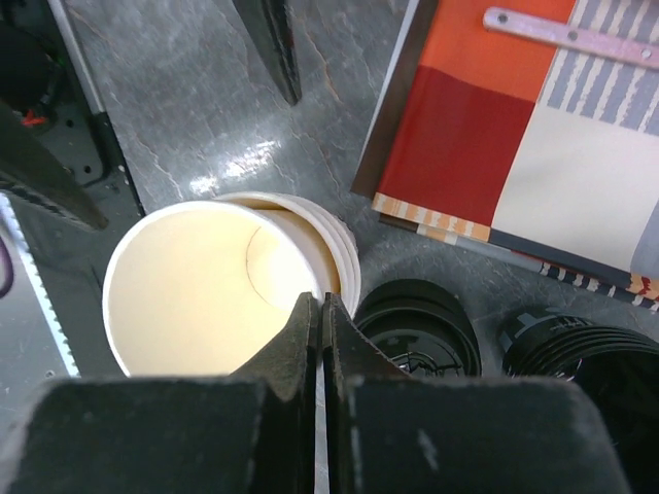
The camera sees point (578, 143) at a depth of 274 millimeters.
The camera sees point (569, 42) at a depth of 262 millimeters.
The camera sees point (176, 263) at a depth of 183 millimeters.
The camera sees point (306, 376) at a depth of 80 millimeters.
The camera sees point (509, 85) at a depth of 277 millimeters.
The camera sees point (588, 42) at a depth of 260 millimeters.
